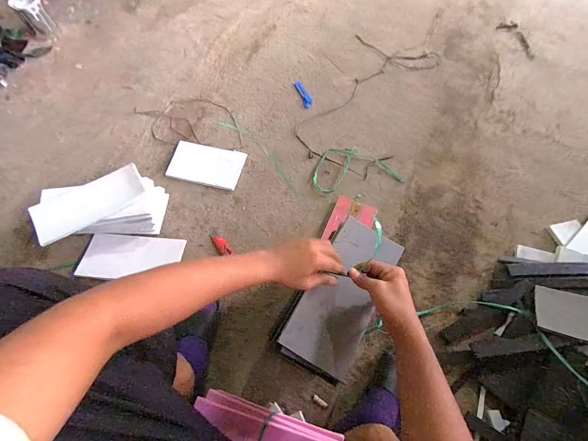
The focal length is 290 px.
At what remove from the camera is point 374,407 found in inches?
26.13

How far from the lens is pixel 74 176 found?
0.924 metres

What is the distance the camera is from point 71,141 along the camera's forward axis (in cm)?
99.0

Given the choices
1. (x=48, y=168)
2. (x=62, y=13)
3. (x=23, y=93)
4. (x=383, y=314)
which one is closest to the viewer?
(x=383, y=314)

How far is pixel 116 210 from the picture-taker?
0.768 m

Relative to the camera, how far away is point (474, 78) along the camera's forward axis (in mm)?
1081

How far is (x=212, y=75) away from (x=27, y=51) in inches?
27.52

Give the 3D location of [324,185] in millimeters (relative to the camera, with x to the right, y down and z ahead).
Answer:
(98, -112, 928)

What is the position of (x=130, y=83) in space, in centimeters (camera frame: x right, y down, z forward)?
(-60.6, -50.6, 107.7)

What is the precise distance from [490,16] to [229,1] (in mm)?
1094

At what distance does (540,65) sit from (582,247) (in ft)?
2.411

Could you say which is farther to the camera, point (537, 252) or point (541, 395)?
point (537, 252)

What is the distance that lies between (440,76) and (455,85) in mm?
64

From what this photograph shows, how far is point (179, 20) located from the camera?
47.67 inches

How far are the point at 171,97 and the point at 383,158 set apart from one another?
0.787 meters

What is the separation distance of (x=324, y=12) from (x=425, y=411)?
55.90 inches

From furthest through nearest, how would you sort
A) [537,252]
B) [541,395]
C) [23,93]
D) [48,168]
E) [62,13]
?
[62,13] → [23,93] → [48,168] → [537,252] → [541,395]

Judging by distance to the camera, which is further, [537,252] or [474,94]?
[474,94]

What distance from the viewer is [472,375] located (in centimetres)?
71.2

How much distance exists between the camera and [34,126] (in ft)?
3.320

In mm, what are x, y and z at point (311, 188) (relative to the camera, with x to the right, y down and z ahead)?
(55, -102, 928)

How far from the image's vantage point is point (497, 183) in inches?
36.65

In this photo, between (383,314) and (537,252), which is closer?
(383,314)
